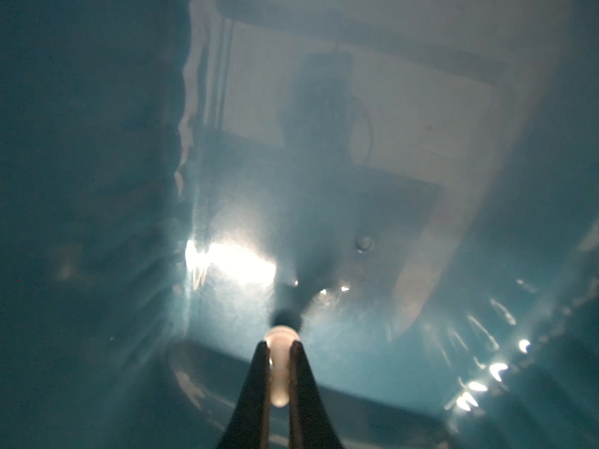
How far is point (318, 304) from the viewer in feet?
0.343

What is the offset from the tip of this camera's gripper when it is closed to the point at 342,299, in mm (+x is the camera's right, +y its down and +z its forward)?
(26, -19, 7)

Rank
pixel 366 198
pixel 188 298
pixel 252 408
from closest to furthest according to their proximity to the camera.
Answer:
pixel 252 408 → pixel 366 198 → pixel 188 298

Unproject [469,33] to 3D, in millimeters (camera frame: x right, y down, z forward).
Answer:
(43, -46, 66)

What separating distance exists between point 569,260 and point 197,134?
0.412ft

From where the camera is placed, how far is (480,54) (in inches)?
2.68

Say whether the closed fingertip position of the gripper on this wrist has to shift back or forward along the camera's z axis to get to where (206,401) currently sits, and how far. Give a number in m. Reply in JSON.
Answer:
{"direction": "forward", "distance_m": 0.029}

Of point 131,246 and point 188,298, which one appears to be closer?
point 131,246

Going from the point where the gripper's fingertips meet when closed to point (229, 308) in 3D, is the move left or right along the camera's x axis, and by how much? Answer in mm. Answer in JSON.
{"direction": "left", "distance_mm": 21}

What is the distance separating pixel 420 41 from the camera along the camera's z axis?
2.66 inches

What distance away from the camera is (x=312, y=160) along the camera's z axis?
82 mm

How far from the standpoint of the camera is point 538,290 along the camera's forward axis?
9.5cm

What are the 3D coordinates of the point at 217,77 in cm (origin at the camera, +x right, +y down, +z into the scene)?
(-2.5, -4.2, 7.3)

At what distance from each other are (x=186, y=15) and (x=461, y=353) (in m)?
0.146

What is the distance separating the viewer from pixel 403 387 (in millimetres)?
120

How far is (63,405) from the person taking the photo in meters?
0.062

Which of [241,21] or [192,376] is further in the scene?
[192,376]

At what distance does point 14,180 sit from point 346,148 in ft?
0.253

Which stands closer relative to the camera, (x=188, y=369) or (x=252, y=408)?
(x=252, y=408)

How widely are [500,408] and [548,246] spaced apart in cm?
6.6

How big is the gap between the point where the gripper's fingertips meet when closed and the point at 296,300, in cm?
2.1

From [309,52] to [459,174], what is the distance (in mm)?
56

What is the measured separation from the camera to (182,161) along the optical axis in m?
0.081

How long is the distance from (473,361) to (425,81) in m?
0.103

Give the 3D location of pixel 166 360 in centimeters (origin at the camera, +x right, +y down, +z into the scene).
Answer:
(-6.0, 5.7, 11.1)

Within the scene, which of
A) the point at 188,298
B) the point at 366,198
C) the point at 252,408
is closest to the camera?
the point at 252,408

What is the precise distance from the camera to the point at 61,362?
58 mm
